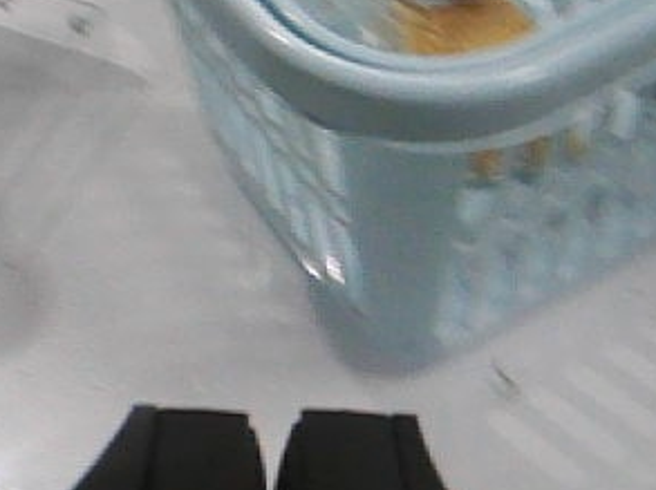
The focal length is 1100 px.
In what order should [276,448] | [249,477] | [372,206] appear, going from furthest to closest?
[276,448] > [372,206] > [249,477]

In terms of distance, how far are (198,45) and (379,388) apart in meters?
0.153

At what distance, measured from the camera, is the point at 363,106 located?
28.0 cm

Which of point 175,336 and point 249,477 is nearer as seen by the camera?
point 249,477

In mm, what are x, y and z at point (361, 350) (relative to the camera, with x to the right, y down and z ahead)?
(14, 43, 448)

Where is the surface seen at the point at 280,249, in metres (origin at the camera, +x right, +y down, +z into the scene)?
(-0.021, 0.002, 0.480)

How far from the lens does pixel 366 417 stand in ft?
0.373

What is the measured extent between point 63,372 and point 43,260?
60mm

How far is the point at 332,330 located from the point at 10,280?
5.64 inches

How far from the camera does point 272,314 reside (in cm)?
46.0

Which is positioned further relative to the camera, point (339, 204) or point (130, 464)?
point (339, 204)

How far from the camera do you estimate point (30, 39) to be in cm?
56.9

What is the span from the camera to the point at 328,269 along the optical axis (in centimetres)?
43.6

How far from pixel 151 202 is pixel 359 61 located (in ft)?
0.776

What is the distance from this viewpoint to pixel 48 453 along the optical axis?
42.2 cm

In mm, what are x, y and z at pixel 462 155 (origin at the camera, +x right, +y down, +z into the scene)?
(39, -26, 320)

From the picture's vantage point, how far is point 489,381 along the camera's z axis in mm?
437

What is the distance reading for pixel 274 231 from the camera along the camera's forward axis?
48.5 cm

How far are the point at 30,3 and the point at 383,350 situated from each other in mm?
292

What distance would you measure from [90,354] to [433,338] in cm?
14.2

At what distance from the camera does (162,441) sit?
10.7cm

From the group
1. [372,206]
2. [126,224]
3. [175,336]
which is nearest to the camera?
[372,206]

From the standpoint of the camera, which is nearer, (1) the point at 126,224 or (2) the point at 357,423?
(2) the point at 357,423
